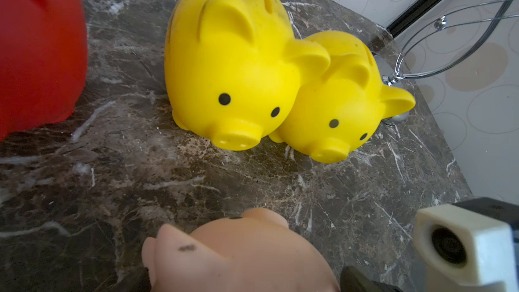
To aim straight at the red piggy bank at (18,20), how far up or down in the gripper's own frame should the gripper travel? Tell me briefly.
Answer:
98 millimetres up in the wrist view.
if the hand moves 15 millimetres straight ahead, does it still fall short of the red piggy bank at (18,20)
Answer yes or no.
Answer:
Yes
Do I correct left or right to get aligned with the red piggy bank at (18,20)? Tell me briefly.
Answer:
Should be left.
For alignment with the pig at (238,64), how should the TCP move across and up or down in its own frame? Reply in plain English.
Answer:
3 millimetres to the left and 81 millimetres up to line up with the pig at (238,64).
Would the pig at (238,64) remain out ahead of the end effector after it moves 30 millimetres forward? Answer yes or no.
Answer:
Yes
